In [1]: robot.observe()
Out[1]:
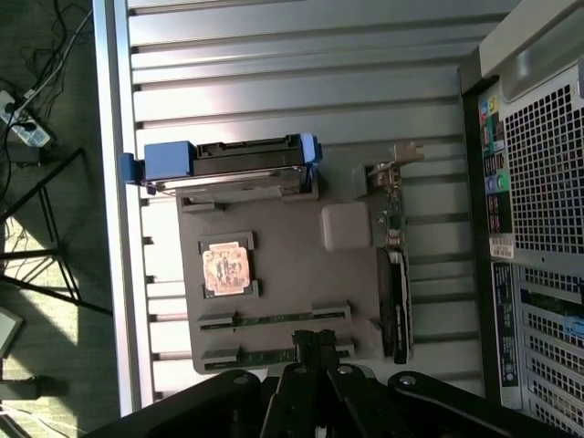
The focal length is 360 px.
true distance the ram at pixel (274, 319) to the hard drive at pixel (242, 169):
180 millimetres.
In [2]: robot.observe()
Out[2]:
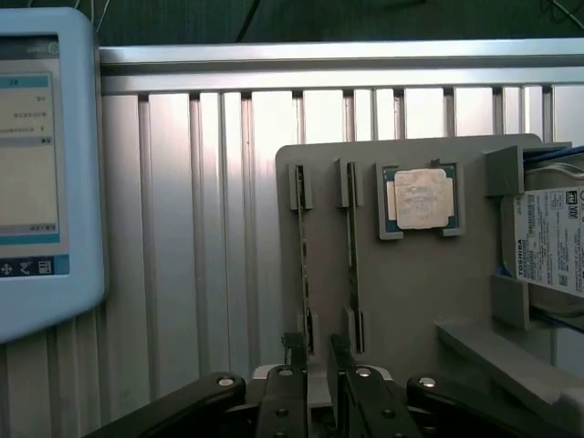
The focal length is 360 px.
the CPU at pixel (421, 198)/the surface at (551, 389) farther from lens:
The CPU at pixel (421, 198).
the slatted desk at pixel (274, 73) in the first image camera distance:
366 millimetres.
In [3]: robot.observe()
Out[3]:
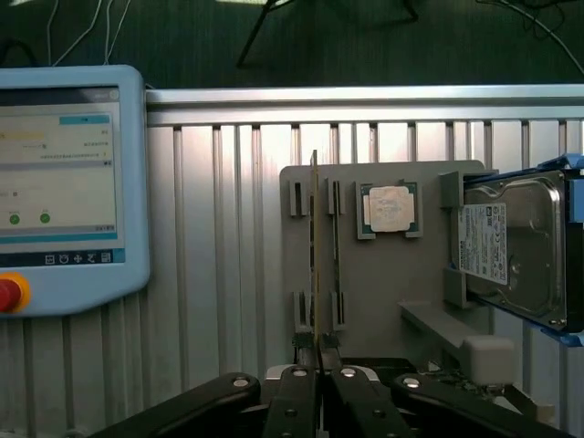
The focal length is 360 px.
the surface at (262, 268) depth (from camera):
367 millimetres.
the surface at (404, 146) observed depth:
367 millimetres.
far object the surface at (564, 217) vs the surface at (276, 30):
The surface at (276, 30).
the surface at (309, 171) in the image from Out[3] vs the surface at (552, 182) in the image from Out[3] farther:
The surface at (309, 171) in the image from Out[3].
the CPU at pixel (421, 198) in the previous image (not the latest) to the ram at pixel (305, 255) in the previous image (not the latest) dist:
95 millimetres.
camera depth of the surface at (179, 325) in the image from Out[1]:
366 millimetres.
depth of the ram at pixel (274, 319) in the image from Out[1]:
341 millimetres.
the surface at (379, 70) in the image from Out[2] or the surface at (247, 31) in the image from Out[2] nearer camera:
The surface at (379, 70) in the image from Out[2].
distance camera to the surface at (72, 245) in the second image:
243 millimetres.
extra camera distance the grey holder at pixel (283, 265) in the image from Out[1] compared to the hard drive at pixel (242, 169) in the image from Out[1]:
145 millimetres.
